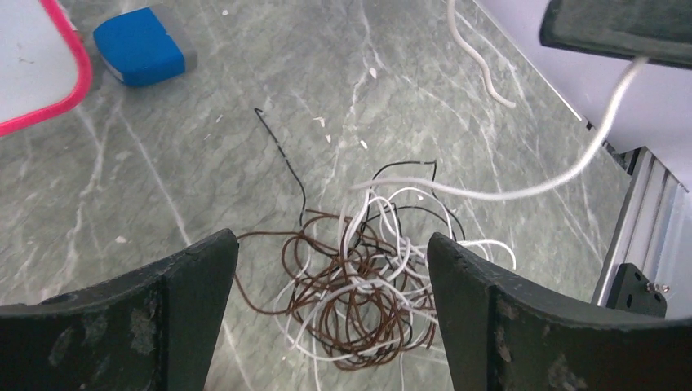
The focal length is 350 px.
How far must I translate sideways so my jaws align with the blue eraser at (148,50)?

Left by 0.123 m.

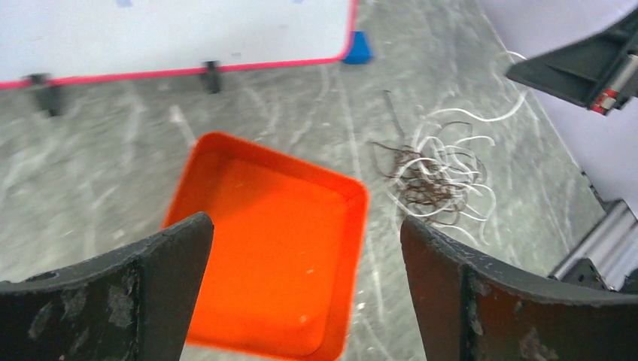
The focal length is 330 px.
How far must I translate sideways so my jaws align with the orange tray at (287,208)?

Left by 0.030 m.

